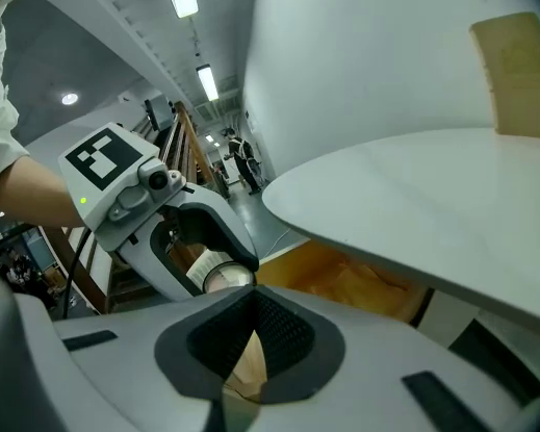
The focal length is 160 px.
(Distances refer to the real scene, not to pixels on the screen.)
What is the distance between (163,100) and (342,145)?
614.7 cm

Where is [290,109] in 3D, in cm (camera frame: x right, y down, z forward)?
(21.7, -102.9, 134.9)

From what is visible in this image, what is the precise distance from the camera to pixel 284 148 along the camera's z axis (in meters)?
2.039

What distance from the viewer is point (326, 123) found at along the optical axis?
3.182 ft

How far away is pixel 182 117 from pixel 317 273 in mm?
3259

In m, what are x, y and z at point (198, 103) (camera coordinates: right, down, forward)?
(-1.613, -2.588, 2.900)

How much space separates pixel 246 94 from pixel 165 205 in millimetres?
3415

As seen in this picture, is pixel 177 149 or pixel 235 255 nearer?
pixel 235 255

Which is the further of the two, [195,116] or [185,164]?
[195,116]

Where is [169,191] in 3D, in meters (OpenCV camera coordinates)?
(-0.095, -0.023, 0.130)

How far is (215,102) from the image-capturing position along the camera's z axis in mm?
3047

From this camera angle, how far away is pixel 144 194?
0.362ft

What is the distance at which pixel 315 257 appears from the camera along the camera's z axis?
1.160ft

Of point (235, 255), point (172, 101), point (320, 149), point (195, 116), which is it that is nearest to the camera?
point (235, 255)

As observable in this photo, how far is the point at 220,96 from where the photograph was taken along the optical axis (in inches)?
111.11

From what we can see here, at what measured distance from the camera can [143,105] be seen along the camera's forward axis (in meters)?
3.593

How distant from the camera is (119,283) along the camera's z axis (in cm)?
143.2

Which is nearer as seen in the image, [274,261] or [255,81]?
[274,261]

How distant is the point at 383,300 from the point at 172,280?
1.053 feet

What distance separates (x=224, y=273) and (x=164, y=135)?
560.6cm

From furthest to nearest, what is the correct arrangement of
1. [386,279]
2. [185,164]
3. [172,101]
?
[172,101] > [185,164] > [386,279]

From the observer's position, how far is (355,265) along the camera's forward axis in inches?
13.02

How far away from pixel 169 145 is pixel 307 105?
54.43 inches
